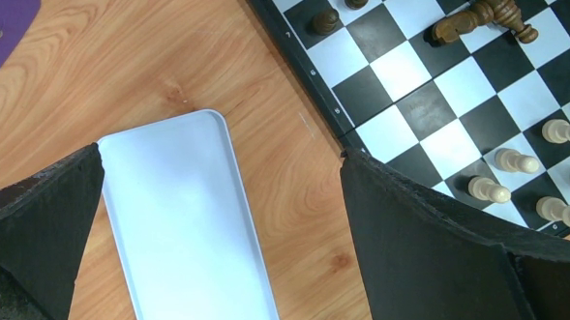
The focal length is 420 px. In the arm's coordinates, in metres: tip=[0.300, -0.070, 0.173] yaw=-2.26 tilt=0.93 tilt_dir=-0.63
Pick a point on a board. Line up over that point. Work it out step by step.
Board: at (424, 102)
Where the gripper would land: (238, 138)
Offset right in the picture ≈ 0.130 m
Offset up in the picture ≈ 0.028 m
Picture right, in the arm's axes = (cos(yaw), sin(yaw)) = (cos(-2.26), sin(-2.26)) = (-0.636, -0.772)
Picture up, in the arm's axes = (-sin(yaw), cos(yaw)) = (0.772, -0.636)
Move = offset right · picture right + offset up · picture up = 0.130 · (-0.636, -0.772) + 0.028 · (0.772, -0.636) = (-0.061, -0.118) m
Target = tip + move = (0.300, -0.070) + (-0.061, -0.118) = (0.239, -0.188) m
Length of the move = √((-0.061)² + (-0.118)²) = 0.133 m
Lined up before moving (within 0.02 m)? 0.133 ≥ 0.02, so no
